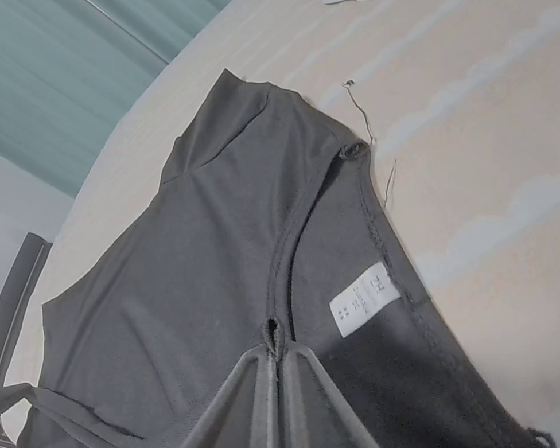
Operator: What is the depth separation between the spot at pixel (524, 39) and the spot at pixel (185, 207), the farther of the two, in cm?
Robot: 16.7 cm
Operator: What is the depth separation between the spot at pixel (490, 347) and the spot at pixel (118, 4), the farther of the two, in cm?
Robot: 111.5 cm
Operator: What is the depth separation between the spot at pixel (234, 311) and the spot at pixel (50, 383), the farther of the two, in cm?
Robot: 16.0 cm
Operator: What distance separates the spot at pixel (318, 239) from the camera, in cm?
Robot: 16.4 cm
